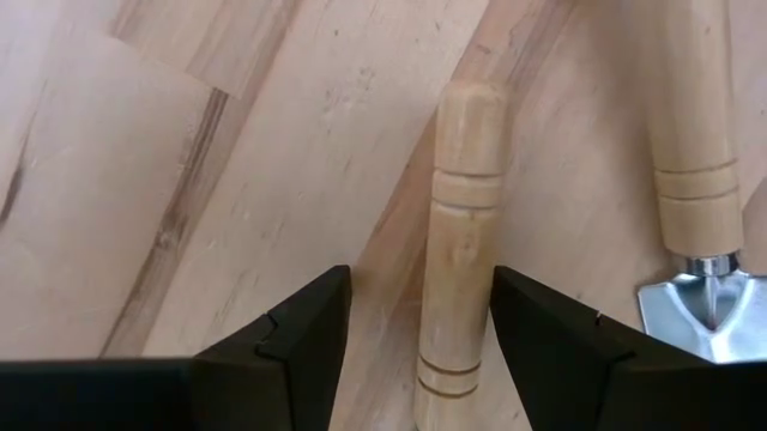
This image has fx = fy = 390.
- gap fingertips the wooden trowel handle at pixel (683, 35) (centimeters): 8.4
